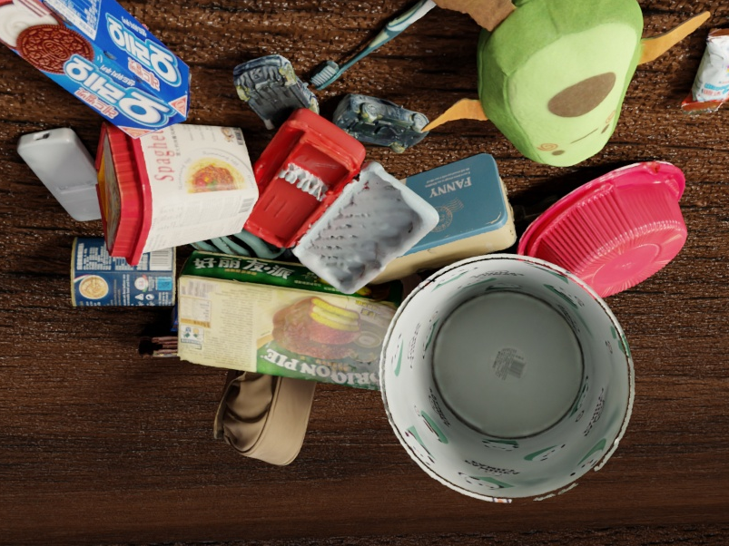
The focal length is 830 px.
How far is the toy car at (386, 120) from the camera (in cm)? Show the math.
Edge pixels: (336, 107), (425, 137)
Real size ≈ 8.3 cm
Size in pixels = √((425 - 336)² + (137 - 107)²) = 94 px
Distance from the camera = focal length · real size / size in pixels = 830 · 8.3 / 94 = 73.3 cm
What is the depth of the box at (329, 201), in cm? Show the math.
Edge pixels: (260, 154), (403, 254)
Real size ≈ 16.0 cm
Size in pixels = √((403 - 260)² + (254 - 154)²) = 174 px
Distance from the camera = focal length · real size / size in pixels = 830 · 16.0 / 174 = 76.3 cm
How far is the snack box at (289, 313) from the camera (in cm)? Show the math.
Edge pixels: (177, 301), (386, 333)
Real size ≈ 23.1 cm
Size in pixels = √((386 - 177)² + (333 - 301)²) = 211 px
Distance from the camera = focal length · real size / size in pixels = 830 · 23.1 / 211 = 90.9 cm
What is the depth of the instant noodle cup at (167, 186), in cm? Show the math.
Edge pixels: (98, 194), (258, 194)
Real size ≈ 14.3 cm
Size in pixels = 258 - 98 = 160 px
Distance from the camera = focal length · real size / size in pixels = 830 · 14.3 / 160 = 74.2 cm
